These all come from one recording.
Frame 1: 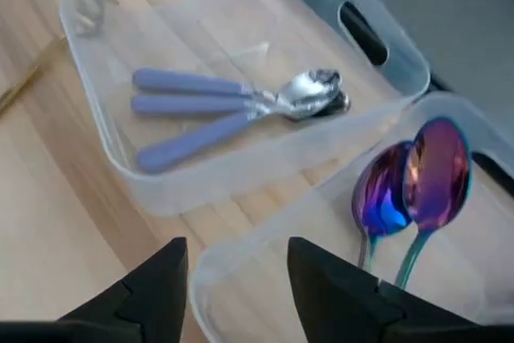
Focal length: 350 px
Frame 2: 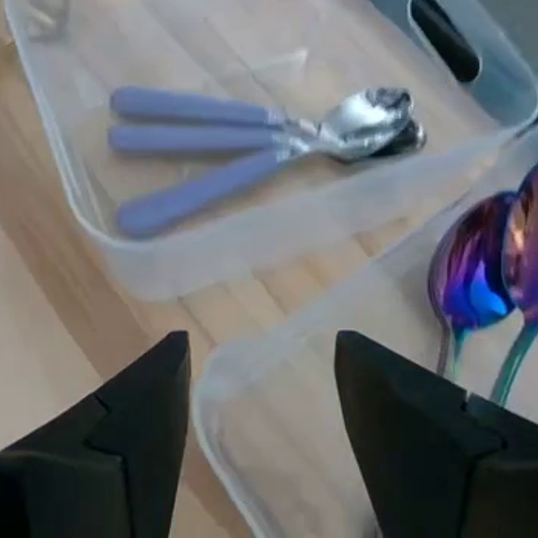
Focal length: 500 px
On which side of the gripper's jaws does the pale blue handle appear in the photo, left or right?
Left
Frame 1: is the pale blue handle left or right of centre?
Left
